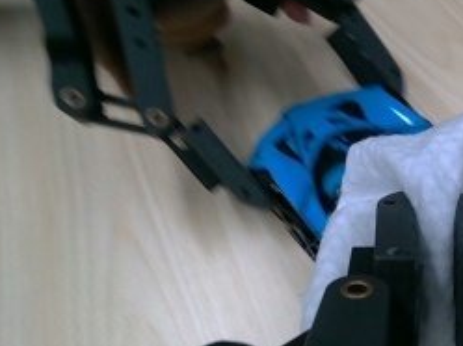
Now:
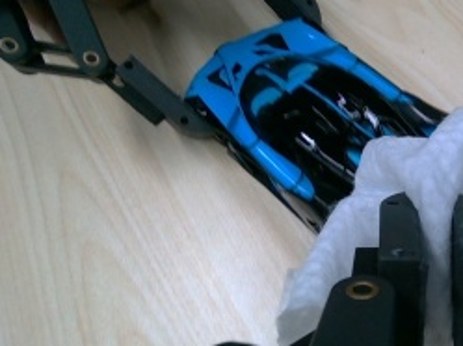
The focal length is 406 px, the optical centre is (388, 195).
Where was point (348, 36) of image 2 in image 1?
[434, 106]
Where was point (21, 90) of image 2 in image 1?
[87, 128]
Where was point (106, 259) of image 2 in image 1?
[153, 339]
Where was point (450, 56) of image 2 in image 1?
out of view
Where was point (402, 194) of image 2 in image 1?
moved
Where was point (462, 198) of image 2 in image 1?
moved
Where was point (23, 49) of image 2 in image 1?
moved
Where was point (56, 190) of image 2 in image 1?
[107, 247]
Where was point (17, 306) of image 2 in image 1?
out of view
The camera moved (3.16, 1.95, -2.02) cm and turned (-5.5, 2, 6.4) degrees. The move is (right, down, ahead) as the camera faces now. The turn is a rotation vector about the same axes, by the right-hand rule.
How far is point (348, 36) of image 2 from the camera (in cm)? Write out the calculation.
Same point in image 1: (434, 106)
Lens distortion: small
Corrected for the turn = (434, 106) rotated by (5.5, -2, -6.4) degrees = (408, 61)
Disparity in x = 408 - 348 = 60 px
Pixels from centre = 408 - 388 = 20 px
Depth = (focal length * move right - pixels from centre * move ahead) / disparity = (406 * 3.16 - 20 * (-2.02)) / 60 = (1282.96 - (-40.4)) / 60 = 1323.36 / 60 = 22.1 cm
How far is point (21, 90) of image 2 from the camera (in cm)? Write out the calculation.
Same point in image 1: (87, 128)
Lens distortion: small
Corrected for the turn = (87, 128) rotated by (5.5, -2, -6.4) degrees = (51, 122)
Disparity in y = 122 - 90 = 32 px
Pixels from centre = 122 - 195 = -73 px
Depth = (focal length * move down - pixels from centre * move ahead) / disparity = (406 * 1.95 - (-73) * (-2.02)) / 32 = (791.7 - 147.46) / 32 = 644.24 / 32 = 20.1 cm
